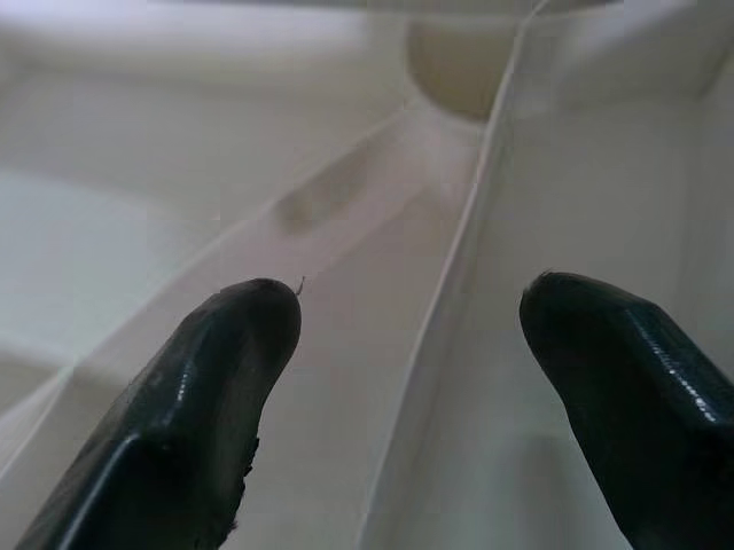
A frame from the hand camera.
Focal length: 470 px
**Can you tell if the surface at <712, 502> is closer to the camera than the surface at <584, 413>?
A: Yes
B: No**
A

**Of the surface at <559, 375> and the surface at <200, 372>, which has the smaller depth?
A: the surface at <559, 375>
B: the surface at <200, 372>**
B

**How far away from the viewer does the surface at <240, 321> sit?
A: 4 cm
B: 8 cm
C: 16 cm**
B

**Measure the straight-line distance from the surface at <164, 359> to the surface at <559, 375>.
A: 4 cm
B: 7 cm**
B

**how far between the surface at <240, 321> and the surface at <584, 413>
A: 12 cm
B: 6 cm**
B

**Depth reading at the surface at <164, 359>?
A: 13 cm
B: 7 cm**
B

**Can you tell how far the surface at <613, 408> is from the camera?
A: 16 cm
B: 7 cm
C: 1 cm
D: 3 cm**
B

